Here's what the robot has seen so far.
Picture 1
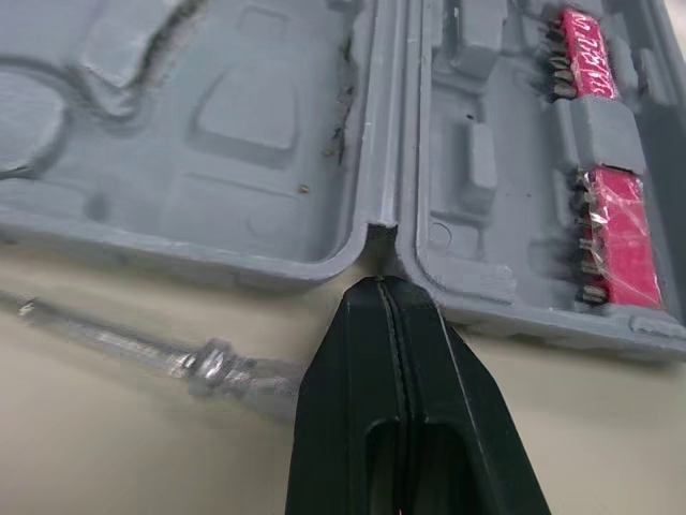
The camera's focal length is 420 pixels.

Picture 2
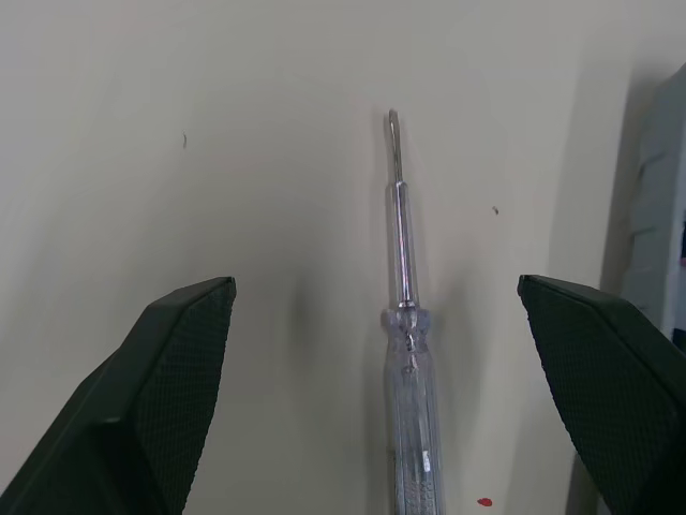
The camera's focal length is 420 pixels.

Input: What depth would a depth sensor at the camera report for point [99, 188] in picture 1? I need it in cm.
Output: 10.0
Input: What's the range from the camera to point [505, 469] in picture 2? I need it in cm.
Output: 11.6
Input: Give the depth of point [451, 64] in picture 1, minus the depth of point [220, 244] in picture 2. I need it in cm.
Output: 2.3
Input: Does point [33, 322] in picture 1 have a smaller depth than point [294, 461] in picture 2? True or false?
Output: True.
